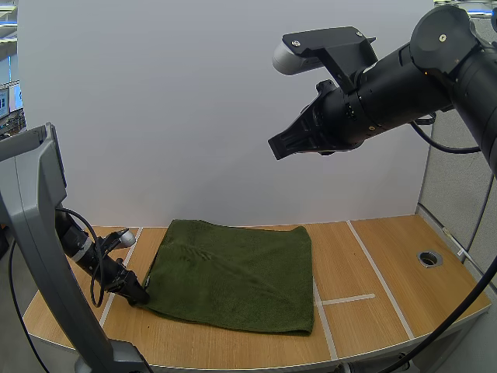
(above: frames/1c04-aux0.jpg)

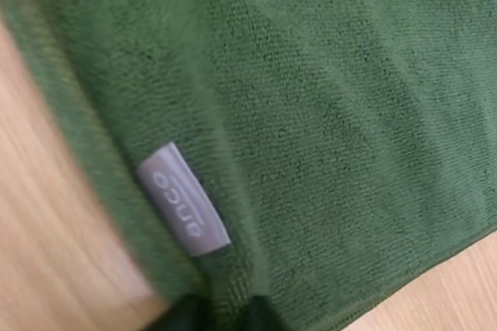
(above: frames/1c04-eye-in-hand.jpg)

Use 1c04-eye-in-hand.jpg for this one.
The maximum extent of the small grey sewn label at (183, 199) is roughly 3.6 cm.
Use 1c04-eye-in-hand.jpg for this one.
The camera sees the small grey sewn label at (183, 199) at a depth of 11.3 cm.
